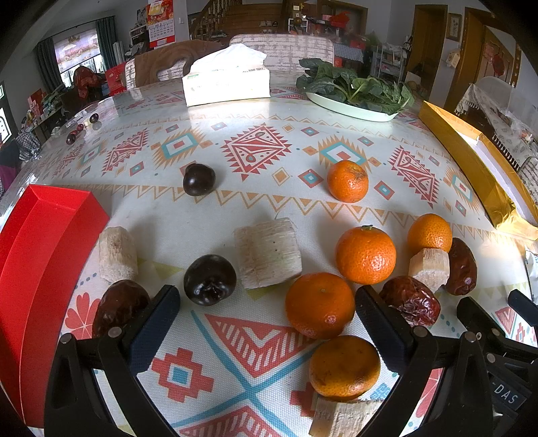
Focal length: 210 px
1. When passing the pale cut chunk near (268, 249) over to the red date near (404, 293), does the object travel rightward in the photo?
yes
2. To nest the pale cut chunk onto the red date, which horizontal direction must the pale cut chunk move as the camera sees it: left or right?
right
